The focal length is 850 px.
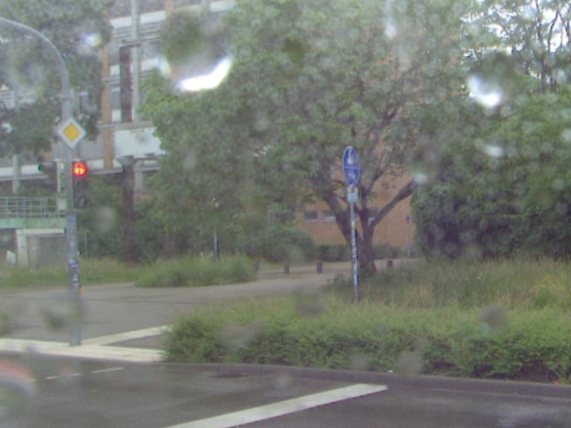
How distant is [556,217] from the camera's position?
83.0 feet

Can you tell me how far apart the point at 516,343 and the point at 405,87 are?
12979 millimetres

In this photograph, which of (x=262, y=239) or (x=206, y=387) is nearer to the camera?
(x=206, y=387)

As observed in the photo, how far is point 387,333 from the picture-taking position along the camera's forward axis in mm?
10845

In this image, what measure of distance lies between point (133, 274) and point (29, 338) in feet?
65.8

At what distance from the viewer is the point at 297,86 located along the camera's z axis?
55.6ft

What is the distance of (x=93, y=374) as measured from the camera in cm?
1182

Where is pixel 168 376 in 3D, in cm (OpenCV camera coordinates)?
(-168, 230, 1268)

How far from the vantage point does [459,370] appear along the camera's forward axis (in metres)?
10.1

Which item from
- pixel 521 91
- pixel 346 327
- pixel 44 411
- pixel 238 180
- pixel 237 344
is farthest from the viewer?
pixel 238 180

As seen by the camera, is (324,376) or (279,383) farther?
(279,383)

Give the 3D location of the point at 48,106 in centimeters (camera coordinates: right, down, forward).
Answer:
(-1384, -609, 5309)

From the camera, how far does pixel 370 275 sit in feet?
73.0

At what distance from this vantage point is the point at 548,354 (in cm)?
941

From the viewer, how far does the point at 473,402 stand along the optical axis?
31.1ft

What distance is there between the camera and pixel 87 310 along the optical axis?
2170cm

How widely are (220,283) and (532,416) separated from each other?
2262 centimetres

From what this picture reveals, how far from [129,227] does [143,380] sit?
3206 centimetres

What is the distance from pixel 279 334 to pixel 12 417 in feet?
13.1

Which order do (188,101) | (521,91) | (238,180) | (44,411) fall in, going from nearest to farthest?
(44,411)
(521,91)
(188,101)
(238,180)

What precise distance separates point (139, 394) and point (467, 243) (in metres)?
21.2

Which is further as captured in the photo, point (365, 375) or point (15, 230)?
point (15, 230)

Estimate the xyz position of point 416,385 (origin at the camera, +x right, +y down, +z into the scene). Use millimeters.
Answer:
(1557, 1950, 9864)
